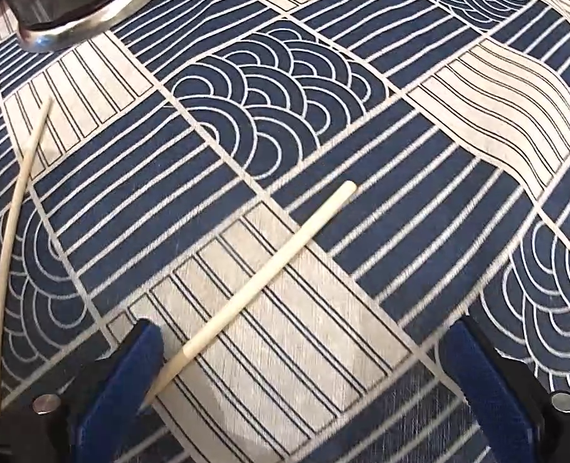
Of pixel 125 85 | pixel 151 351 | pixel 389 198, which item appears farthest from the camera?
pixel 125 85

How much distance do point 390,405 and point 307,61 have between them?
140mm

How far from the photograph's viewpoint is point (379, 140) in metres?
0.141

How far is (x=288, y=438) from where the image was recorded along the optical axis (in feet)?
0.347

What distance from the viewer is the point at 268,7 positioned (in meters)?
0.176

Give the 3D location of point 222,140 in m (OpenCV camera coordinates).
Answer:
(-0.024, -0.035, 0.145)

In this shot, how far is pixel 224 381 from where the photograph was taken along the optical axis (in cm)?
11.3

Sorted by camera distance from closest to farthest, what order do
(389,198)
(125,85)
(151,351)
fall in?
(151,351)
(389,198)
(125,85)

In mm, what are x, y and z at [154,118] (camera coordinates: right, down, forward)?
(-55, -47, 152)

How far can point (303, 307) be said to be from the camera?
0.120 metres

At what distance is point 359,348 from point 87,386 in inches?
3.11

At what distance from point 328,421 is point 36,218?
5.38 inches

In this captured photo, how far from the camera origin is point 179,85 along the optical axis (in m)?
0.158

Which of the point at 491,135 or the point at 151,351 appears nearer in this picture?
the point at 151,351

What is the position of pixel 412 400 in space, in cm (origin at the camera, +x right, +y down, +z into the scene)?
(3.9, 5.3, 10.7)

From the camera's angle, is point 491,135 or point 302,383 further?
point 491,135

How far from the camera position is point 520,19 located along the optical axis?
169 millimetres

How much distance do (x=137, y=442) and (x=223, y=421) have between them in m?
0.031

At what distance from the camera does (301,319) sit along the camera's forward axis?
0.119 meters

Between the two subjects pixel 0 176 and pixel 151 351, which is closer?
pixel 151 351

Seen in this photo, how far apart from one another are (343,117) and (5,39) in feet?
0.799

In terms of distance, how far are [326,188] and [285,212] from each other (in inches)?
0.66

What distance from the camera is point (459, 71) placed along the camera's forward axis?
0.154 m
